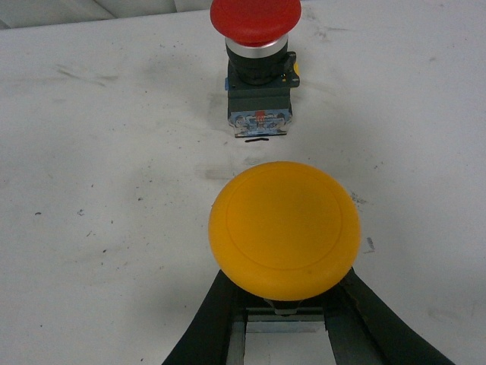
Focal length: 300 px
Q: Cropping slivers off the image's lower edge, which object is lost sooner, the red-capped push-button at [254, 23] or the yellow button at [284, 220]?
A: The yellow button
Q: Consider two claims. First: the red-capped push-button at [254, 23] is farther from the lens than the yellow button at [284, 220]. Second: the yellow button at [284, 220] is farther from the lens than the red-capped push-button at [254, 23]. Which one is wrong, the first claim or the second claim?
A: The second claim
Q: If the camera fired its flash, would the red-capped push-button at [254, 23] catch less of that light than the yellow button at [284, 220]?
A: Yes
